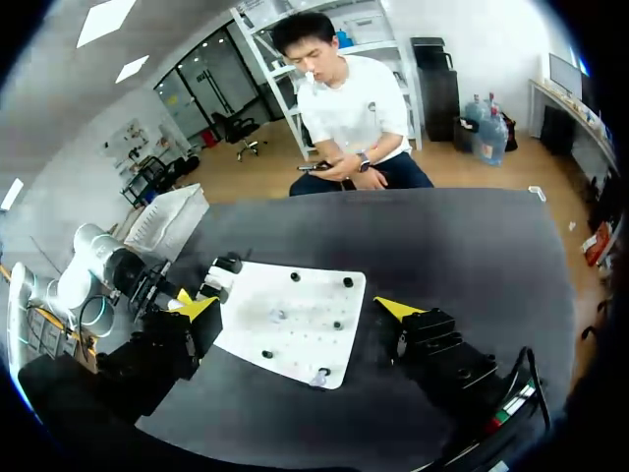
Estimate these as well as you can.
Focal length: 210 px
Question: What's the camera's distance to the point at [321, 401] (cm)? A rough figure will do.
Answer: 18

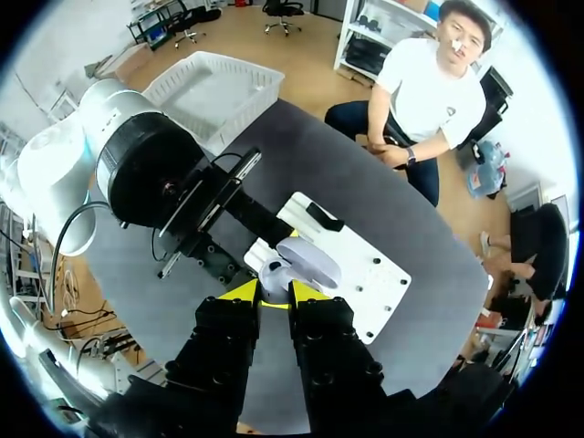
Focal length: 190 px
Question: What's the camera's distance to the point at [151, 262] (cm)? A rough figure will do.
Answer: 32

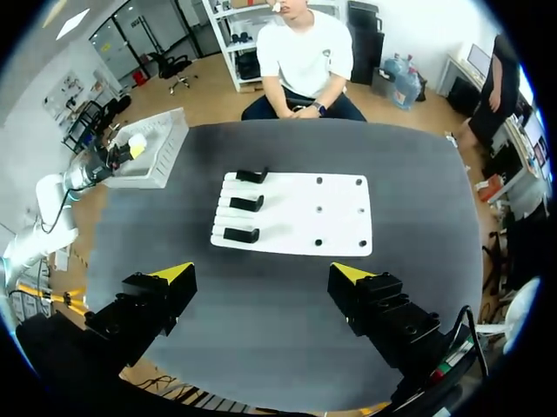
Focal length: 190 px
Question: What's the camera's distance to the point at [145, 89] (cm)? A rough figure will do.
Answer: 276

